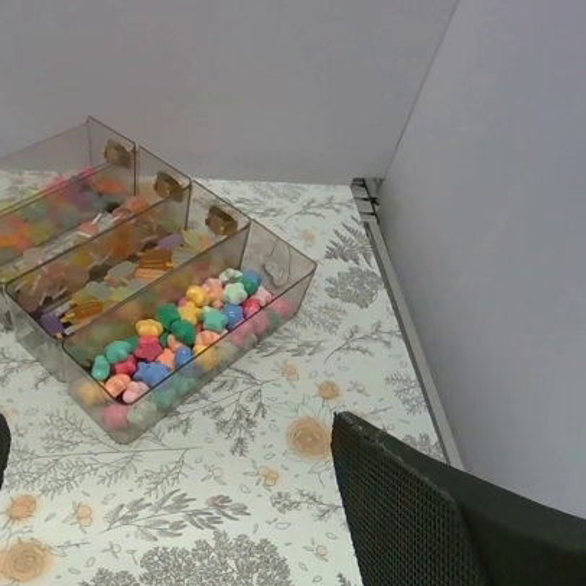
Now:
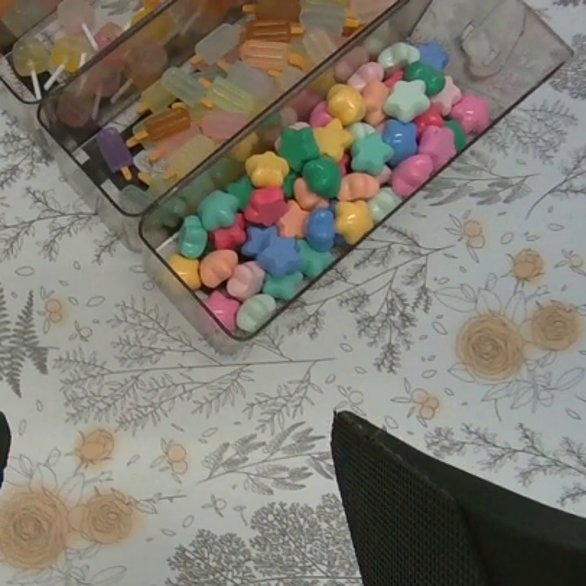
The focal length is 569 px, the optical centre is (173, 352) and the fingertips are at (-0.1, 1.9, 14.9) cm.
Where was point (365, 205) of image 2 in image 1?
[214, 350]
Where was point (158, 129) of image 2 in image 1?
[81, 311]
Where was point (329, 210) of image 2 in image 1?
[189, 349]
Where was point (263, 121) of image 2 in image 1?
[144, 295]
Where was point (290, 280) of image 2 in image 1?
[167, 394]
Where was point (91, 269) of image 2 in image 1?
[30, 392]
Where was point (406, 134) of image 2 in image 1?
[236, 312]
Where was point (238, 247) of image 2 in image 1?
[131, 374]
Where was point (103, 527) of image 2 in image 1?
[21, 568]
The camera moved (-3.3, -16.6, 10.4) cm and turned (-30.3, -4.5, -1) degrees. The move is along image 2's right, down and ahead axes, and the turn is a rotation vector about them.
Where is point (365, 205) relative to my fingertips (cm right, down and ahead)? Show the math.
Same point in image 1: (214, 350)
Lens distortion: small
Corrected for the turn = (214, 350) rotated by (30.3, 4.5, 1) degrees = (274, 16)
Shift in y = 16 - 205 = -189 px
Pixels from centre = 16 - 352 = -336 px
Depth = (focal length * move down - pixels from centre * move ahead) / shift = (569 * (-16.6) - (-336) * 10.4) / (-189) = (-9445.4 - (-3494.4)) / (-189) = -5951 / (-189) = 31.5 cm
Right of the camera = (x - centre x) * depth / focal length = (365 - 173) * 31.5 / 569 = 10.6 cm
Down from the camera = (y - centre y) * depth / focal length = (205 - 352) * 31.5 / 569 = -8.1 cm
Offset = (right, down, depth) - fingertips = (10.6, -8.1, 31.5) - (-0.1, 1.9, 14.9) = (10.7, -10.0, 16.6) cm
Would the fingertips close on that exact spot? no
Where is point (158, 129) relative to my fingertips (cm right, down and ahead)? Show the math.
Same point in image 1: (81, 311)
Lens distortion: small
Corrected for the turn = (81, 311) rotated by (30.3, 4.5, 1) degrees = (117, -37)
Shift in y = -37 - 129 = -166 px
Pixels from centre = -37 - 352 = -389 px
Depth = (focal length * move down - pixels from centre * move ahead) / shift = (569 * (-16.6) - (-389) * 10.4) / (-166) = (-9445.4 - (-4045.6)) / (-166) = -5399.8 / (-166) = 32.5 cm
Right of the camera: about -0.9 cm
Down from the camera: about -12.9 cm
Offset = (right, down, depth) - fingertips = (-0.9, -12.9, 32.5) - (-0.1, 1.9, 14.9) = (-0.8, -14.8, 17.6) cm
Would the fingertips close on that exact spot? no
